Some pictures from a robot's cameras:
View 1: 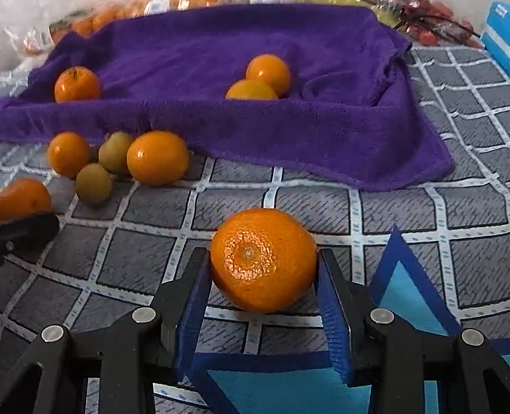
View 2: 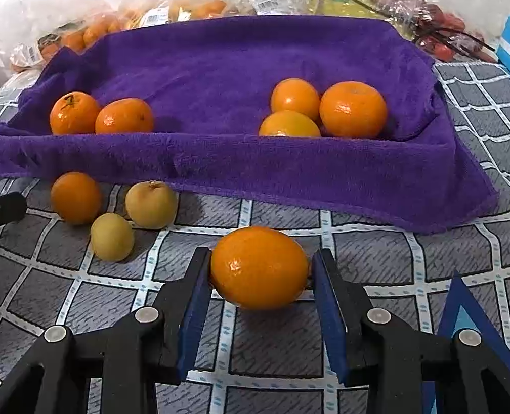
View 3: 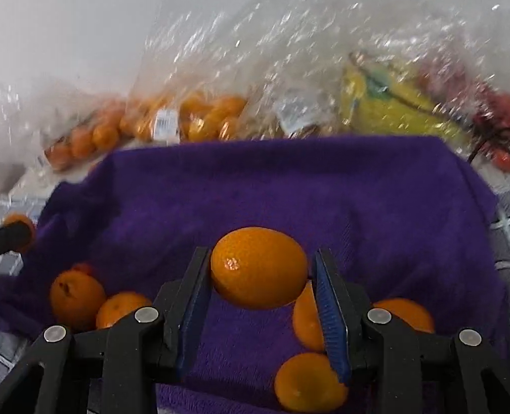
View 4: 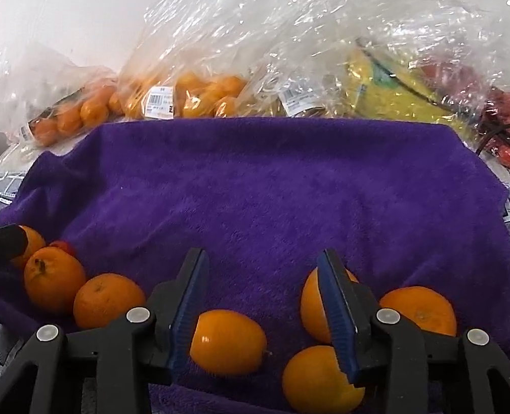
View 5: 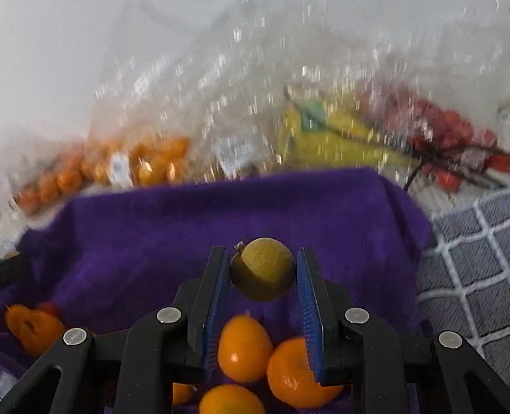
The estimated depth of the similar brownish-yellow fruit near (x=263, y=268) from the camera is 12 centimetres.
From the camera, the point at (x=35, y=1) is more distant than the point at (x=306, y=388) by 18 centimetres.
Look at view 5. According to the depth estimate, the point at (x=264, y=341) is 16 centimetres from the camera.
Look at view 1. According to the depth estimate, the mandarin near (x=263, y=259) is 10 centimetres from the camera.
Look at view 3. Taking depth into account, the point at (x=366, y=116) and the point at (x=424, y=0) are 12 centimetres apart.
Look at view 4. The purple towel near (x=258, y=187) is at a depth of 23 centimetres.
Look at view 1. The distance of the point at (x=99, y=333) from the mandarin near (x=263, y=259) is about 6 centimetres.
